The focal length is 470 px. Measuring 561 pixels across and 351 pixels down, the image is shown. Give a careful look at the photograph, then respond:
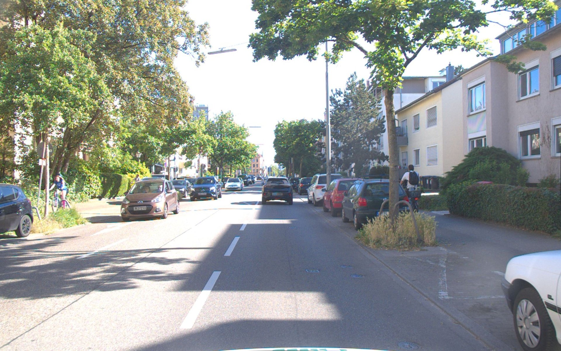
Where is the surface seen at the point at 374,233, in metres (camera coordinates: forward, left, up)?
(11.05, -2.08, -1.37)

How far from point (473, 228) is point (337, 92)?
121 ft

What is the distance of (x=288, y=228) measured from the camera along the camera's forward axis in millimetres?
14399

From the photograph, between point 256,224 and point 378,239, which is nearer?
point 378,239

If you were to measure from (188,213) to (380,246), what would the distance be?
41.3 feet

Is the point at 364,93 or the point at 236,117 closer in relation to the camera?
the point at 364,93

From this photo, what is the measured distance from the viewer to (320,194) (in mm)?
24459

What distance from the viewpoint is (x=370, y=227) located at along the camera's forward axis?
11.1m

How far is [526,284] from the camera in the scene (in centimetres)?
428

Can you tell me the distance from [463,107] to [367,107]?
1548 cm

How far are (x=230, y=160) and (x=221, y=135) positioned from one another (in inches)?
158

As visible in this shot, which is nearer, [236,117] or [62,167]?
[62,167]

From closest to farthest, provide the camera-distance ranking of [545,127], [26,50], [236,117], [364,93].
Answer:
[26,50], [545,127], [364,93], [236,117]

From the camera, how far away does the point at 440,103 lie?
38.4 meters

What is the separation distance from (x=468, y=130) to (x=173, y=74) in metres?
18.8

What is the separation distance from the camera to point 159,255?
30.6 ft

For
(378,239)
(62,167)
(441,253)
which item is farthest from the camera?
(62,167)

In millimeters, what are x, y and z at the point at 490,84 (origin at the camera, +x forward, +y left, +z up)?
(27523, -11954, 4919)

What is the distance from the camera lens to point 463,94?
31305mm

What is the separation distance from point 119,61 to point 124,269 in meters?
17.8

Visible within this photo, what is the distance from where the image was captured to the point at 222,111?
73.6 metres

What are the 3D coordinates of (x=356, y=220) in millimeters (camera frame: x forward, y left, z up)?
(13728, -2068, -1327)

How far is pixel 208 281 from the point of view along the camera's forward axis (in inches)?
281
